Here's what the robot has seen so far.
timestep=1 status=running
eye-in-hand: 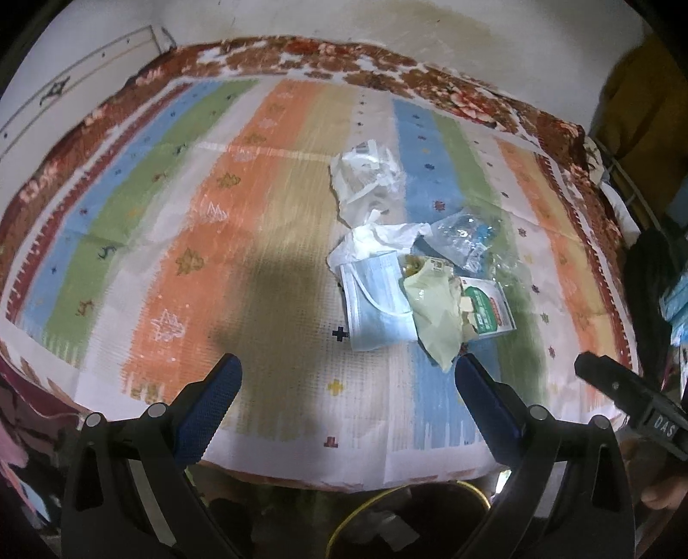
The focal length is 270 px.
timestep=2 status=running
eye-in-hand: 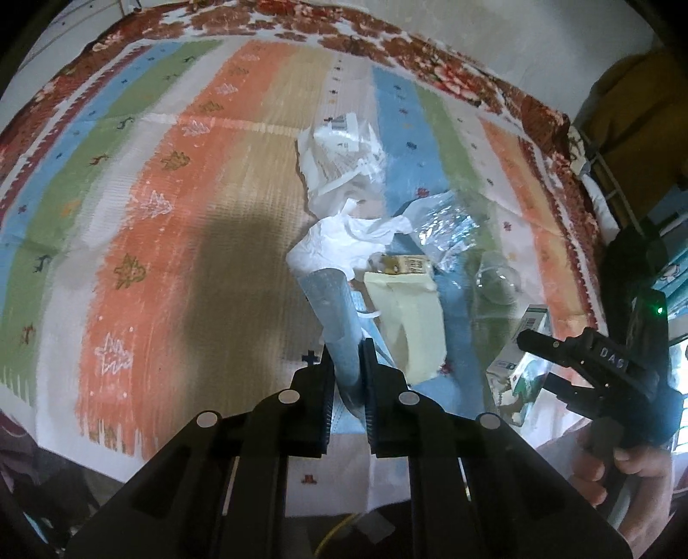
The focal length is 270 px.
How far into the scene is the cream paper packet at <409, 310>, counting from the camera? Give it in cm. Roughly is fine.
22

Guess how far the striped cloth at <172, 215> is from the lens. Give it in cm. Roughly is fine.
23

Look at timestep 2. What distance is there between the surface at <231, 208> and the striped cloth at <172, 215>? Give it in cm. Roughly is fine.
7

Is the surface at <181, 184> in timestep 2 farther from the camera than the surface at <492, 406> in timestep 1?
Yes.

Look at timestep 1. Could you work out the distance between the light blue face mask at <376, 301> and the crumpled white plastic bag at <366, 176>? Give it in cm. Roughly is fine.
16

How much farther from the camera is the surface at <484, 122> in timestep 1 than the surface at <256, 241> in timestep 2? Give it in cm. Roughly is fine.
43

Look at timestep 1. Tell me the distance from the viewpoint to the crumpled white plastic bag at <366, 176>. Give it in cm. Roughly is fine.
31

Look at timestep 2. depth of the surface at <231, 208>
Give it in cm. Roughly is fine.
25

